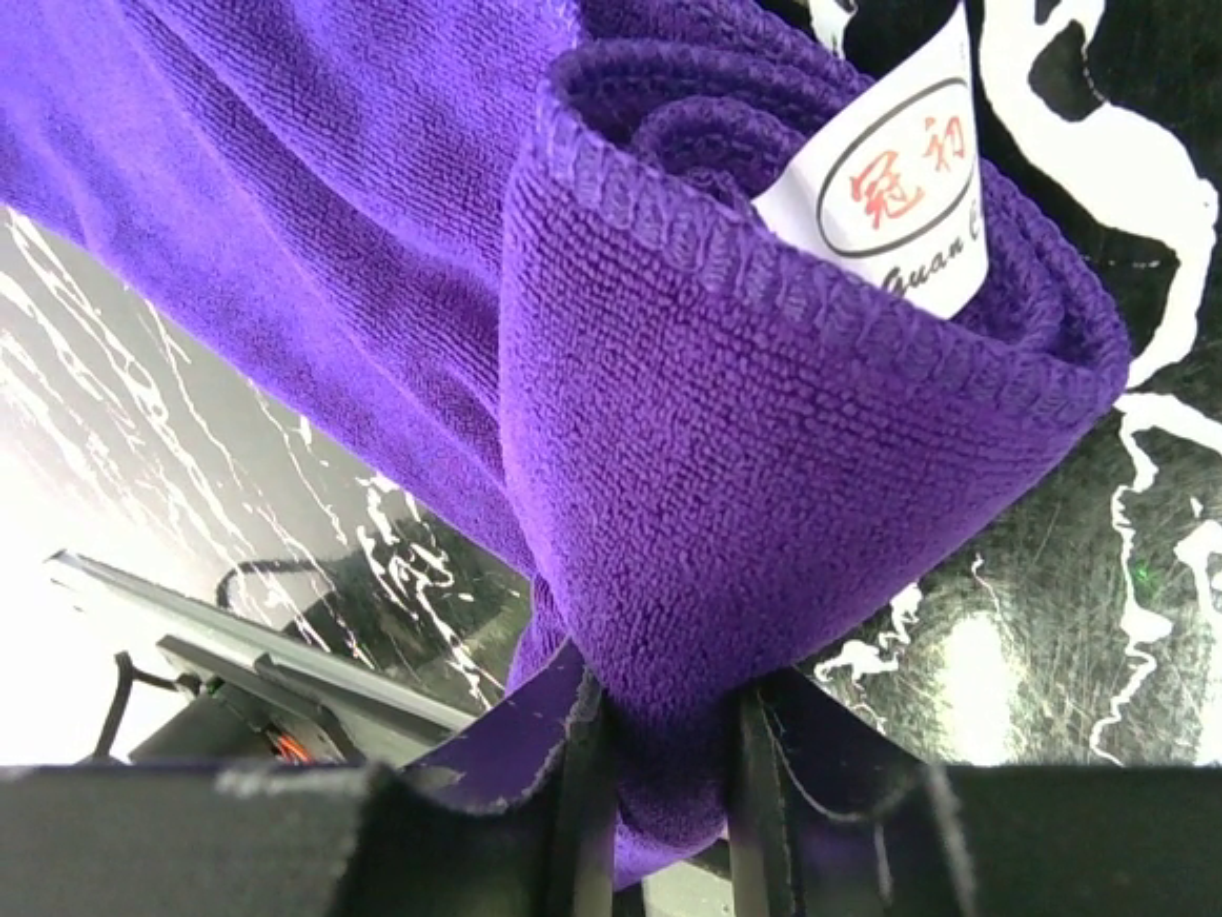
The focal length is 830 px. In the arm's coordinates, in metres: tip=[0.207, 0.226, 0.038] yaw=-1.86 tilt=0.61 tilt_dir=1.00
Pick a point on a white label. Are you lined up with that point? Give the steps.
White label: at (880, 194)
Going straight down, the gripper lands at: (753, 530)
Offset right in the picture: about 0.025 m
Offset up in the picture: about 0.078 m
Picture right, in the arm's axes = (cos(yaw), sin(yaw)) = (cos(-1.86), sin(-1.86)) = (-0.285, -0.958)
Picture up, in the arm's axes = (-sin(yaw), cos(yaw)) = (0.958, -0.285)
Move = offset right * picture right + offset up * picture up = 0.025 * (-0.285, -0.958) + 0.078 * (0.958, -0.285) = (0.068, -0.046) m
New position = tip + move = (0.207, 0.226) + (0.068, -0.046) = (0.275, 0.180) m
Length of the move = sqrt(0.068^2 + (-0.046)^2) = 0.082 m
Lined up (within 0.02 m)? 0.082 >= 0.02, so no
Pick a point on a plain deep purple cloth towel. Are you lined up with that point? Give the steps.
Plain deep purple cloth towel: at (459, 221)
Going straight down, the gripper lands at: (753, 530)
Offset right in the picture: about -0.058 m
Offset up in the picture: about 0.056 m
Picture right, in the arm's axes = (cos(yaw), sin(yaw)) = (cos(-1.86), sin(-1.86)) = (-0.285, -0.958)
Picture up, in the arm's axes = (-sin(yaw), cos(yaw)) = (0.958, -0.285)
Move = offset right * picture right + offset up * picture up = -0.058 * (-0.285, -0.958) + 0.056 * (0.958, -0.285) = (0.070, 0.040) m
New position = tip + move = (0.207, 0.226) + (0.070, 0.040) = (0.277, 0.266) m
Length of the move = sqrt(0.070^2 + 0.040^2) = 0.081 m
Lined up (within 0.02 m)? 0.081 >= 0.02, so no
